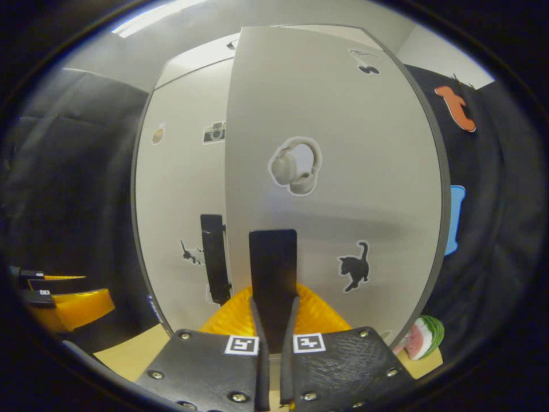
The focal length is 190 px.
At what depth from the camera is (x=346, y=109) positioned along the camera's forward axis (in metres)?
0.118

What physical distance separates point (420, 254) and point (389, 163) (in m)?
0.098

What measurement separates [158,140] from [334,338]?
1.064 ft

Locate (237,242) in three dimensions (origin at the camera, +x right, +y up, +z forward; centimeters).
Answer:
(-2.8, -3.0, 13.2)

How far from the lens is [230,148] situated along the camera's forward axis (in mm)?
126

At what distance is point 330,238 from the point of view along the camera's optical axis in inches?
5.09

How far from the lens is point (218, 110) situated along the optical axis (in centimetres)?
20.4

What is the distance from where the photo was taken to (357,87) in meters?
0.114

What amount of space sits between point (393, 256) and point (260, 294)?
0.370ft

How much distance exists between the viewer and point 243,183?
12.8cm

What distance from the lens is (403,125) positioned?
11.4 cm

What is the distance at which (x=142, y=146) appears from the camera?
0.797ft

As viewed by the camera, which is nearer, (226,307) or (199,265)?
(226,307)

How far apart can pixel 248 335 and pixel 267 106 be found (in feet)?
0.547

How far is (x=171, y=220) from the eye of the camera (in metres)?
0.229

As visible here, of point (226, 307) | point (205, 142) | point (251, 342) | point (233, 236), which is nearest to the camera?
point (251, 342)

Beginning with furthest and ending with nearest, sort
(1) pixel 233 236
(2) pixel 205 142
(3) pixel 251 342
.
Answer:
(2) pixel 205 142 > (1) pixel 233 236 > (3) pixel 251 342

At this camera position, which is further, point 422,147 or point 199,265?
point 199,265

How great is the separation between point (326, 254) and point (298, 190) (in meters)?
0.059

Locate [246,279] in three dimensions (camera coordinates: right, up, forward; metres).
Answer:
(-0.022, -0.066, 0.134)

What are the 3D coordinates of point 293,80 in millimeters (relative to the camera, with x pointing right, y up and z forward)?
(16, 115, 118)

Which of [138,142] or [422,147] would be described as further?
[138,142]

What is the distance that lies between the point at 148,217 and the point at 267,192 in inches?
8.93
